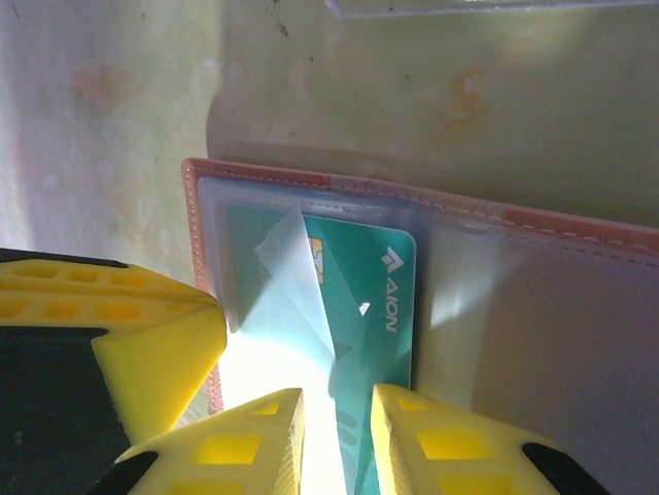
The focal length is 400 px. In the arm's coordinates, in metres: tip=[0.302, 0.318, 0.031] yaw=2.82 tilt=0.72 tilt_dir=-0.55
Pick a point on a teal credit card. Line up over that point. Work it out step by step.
Teal credit card: at (376, 289)
Where the gripper would land: (363, 386)
Offset right in the image ≈ 0.003 m
Offset up in the image ≈ 0.028 m
Image right, in the arm's axes = (cos(yaw), sin(yaw)) = (cos(2.82), sin(2.82)) = (-0.949, 0.316)
Image up, in the arm's axes = (-sin(yaw), cos(yaw)) = (-0.316, -0.949)
Move = offset right × image right + offset up × image up = 0.003 × (-0.949, 0.316) + 0.028 × (-0.316, -0.949) = (-0.012, -0.026) m
New position = tip + move = (0.302, 0.318) + (-0.012, -0.026) = (0.290, 0.292) m
Distance to move = √((-0.012)² + (-0.026)²) = 0.029 m
Lined up before the move (within 0.02 m)? 0.029 ≥ 0.02, so no
